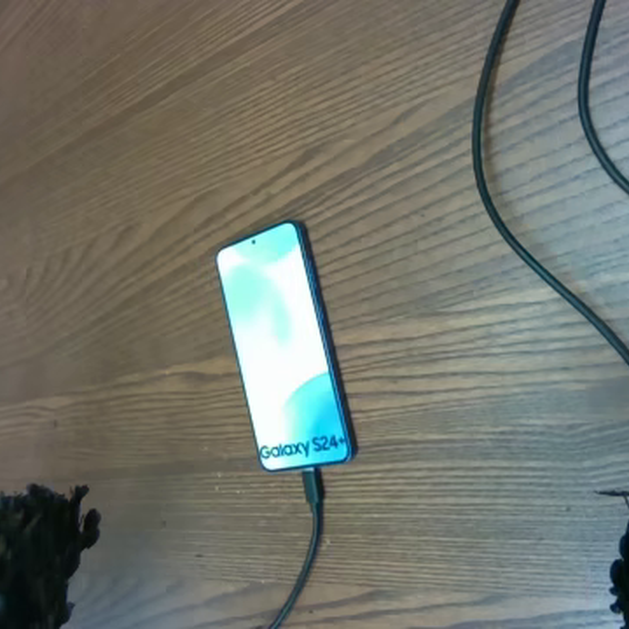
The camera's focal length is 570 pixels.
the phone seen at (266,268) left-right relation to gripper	Left.
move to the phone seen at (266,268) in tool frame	Left: 6.2 cm; down: 5.9 cm; forward: 28.3 cm.
